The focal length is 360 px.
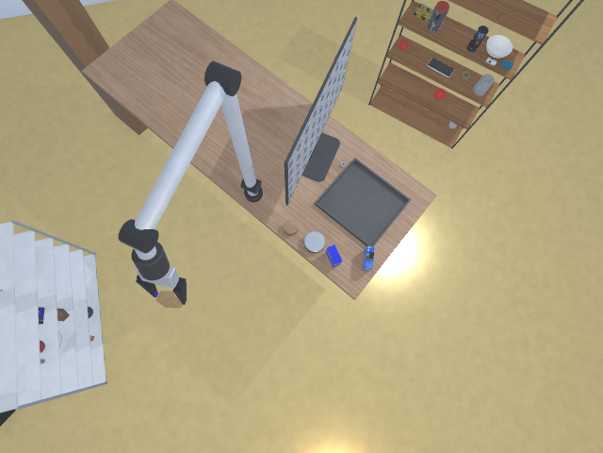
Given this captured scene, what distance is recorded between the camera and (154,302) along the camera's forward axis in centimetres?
225.3

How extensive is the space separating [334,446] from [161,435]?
39.21 inches

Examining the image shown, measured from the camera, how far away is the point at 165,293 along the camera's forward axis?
3.560 ft

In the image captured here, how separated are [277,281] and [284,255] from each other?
178 millimetres

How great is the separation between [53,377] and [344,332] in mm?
1551

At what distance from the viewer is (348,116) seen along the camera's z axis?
2668mm

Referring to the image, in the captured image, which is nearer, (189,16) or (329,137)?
(329,137)

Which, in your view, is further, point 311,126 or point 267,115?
point 267,115

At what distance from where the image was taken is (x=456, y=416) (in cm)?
211.9

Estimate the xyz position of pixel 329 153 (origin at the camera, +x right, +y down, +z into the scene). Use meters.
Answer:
(0.120, -0.315, 1.541)

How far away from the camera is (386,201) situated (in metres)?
1.494

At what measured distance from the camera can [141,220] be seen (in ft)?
2.589

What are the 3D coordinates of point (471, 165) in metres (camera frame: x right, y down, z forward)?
(1.228, -0.439, 2.584)

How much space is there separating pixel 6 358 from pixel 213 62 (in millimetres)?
1525

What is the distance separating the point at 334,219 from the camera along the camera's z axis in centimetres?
145.0

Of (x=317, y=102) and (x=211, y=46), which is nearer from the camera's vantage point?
(x=317, y=102)

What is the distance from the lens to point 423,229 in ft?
7.997

